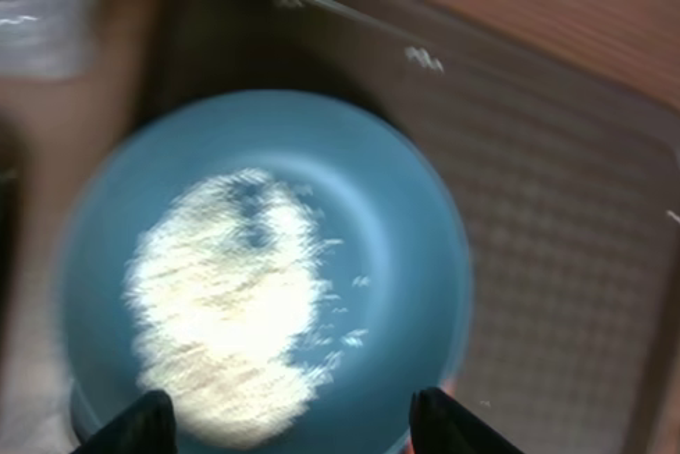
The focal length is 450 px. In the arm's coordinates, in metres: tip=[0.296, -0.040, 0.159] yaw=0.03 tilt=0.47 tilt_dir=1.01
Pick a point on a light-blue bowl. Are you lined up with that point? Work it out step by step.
Light-blue bowl: pixel (288, 132)
Where the gripper would land: (213, 292)
Error right in the image ~ 0.037 m
Error up in the image ~ 0.085 m
Image right, in the arm's axes = (cos(yaw), sin(yaw)) = (cos(0.03), sin(0.03)) = (1.000, 0.030)
Image up, in the arm's axes = (-sin(yaw), cos(yaw)) = (-0.030, 1.000)
Move = error right * image right + error up * image up = 0.037 * (1.000, 0.030) + 0.085 * (-0.030, 1.000) = (0.034, 0.086) m
Target = tip + move = (0.296, -0.040) + (0.034, 0.086) = (0.330, 0.046) m
Distance to move = sqrt(0.034**2 + 0.086**2) = 0.092 m
Lined up (within 0.02 m)? 0.092 >= 0.02, so no
